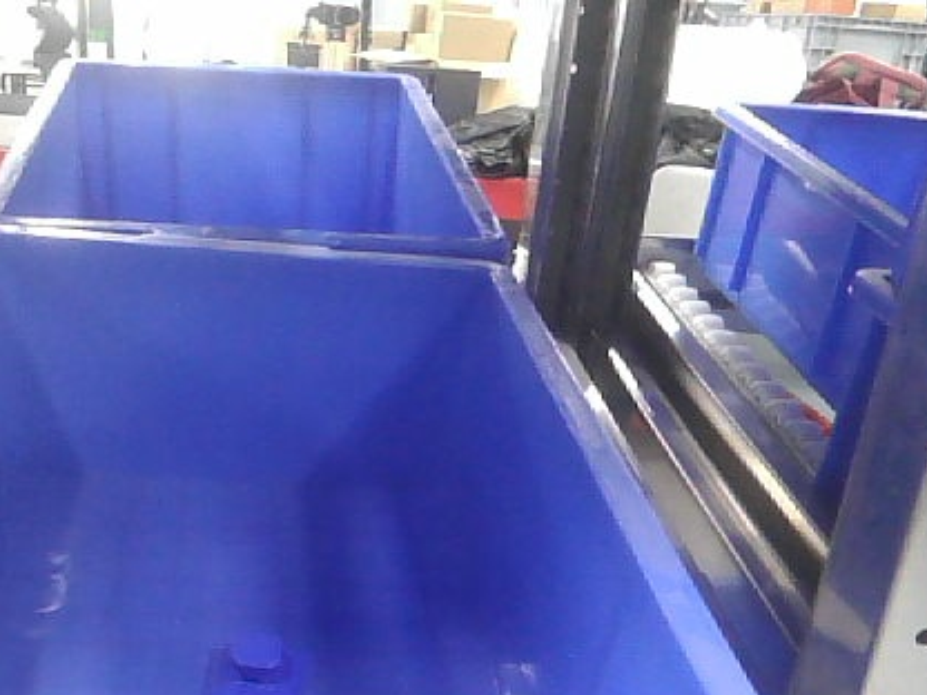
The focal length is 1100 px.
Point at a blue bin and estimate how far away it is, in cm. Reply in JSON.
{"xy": [310, 157], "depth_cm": 110.9}
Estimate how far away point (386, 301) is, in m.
0.715
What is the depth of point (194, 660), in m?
0.606
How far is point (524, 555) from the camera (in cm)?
57.9
